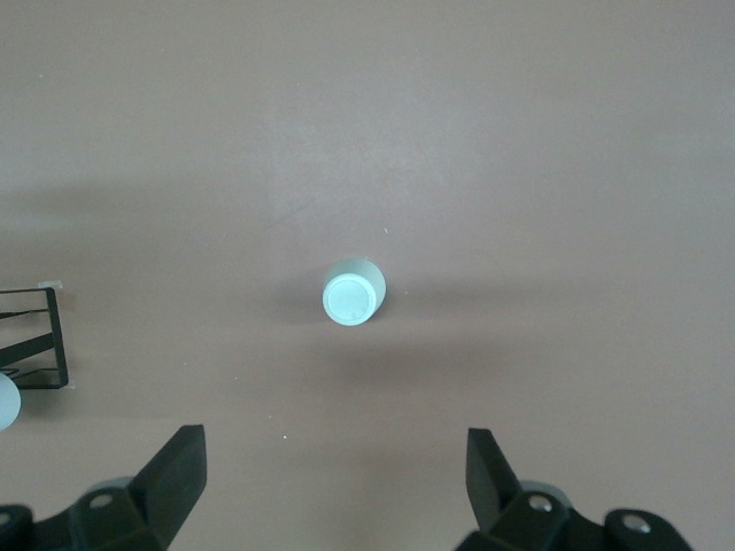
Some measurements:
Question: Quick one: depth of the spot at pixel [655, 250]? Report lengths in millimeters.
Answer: 530 mm

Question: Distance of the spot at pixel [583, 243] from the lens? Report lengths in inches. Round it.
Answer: 21 in

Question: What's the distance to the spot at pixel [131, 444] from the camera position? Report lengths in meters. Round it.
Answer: 0.59 m

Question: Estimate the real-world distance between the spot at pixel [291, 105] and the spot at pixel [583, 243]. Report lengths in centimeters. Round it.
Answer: 39 cm

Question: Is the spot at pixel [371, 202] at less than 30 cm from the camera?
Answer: no

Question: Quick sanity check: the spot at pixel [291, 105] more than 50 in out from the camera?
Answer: no

